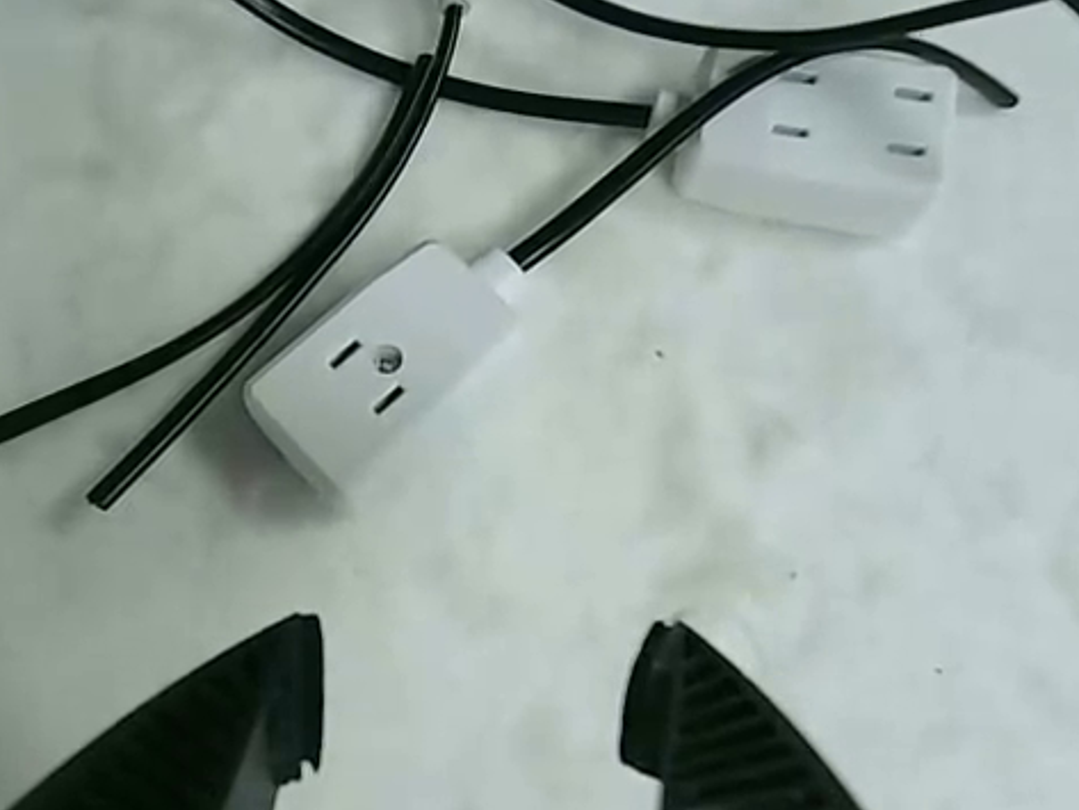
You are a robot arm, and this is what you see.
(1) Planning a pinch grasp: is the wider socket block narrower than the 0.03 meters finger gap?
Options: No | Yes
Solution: No
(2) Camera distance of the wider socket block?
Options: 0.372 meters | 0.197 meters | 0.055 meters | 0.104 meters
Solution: 0.197 meters
